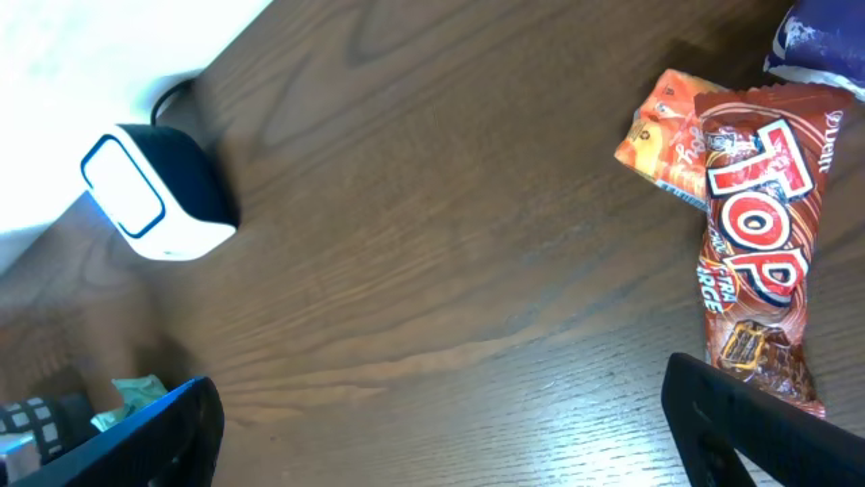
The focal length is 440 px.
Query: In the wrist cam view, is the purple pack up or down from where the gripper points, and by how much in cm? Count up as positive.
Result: 7.0
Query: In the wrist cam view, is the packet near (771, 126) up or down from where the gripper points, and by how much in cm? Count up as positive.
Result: 4.0
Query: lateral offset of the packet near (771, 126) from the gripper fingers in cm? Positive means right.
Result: 14.1
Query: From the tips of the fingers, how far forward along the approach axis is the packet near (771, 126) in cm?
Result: 11.3
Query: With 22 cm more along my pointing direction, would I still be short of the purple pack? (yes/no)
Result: No
